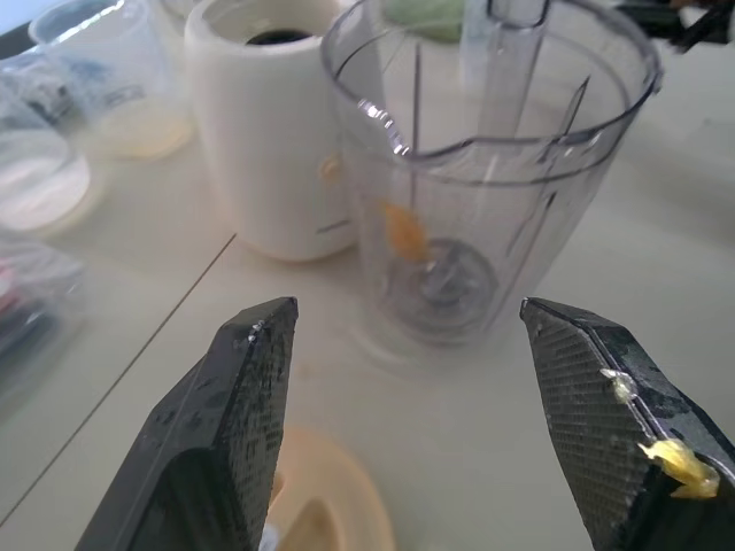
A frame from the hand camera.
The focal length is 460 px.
1. Looking at this photo, what's the depth of the spot at pixel 650,375 in centimetres? No need to be exact. Answer in a sentence.
That's 7 centimeters.
2. Which object has the greater depth, the spot at pixel 636,519 or the spot at pixel 103,418? Answer in a sentence.
The spot at pixel 103,418 is the farther one.
3. So how far away from us is the spot at pixel 554,185 in this picture in centimetres? No need to be exact. Tell me briefly.
Roughly 16 centimeters.
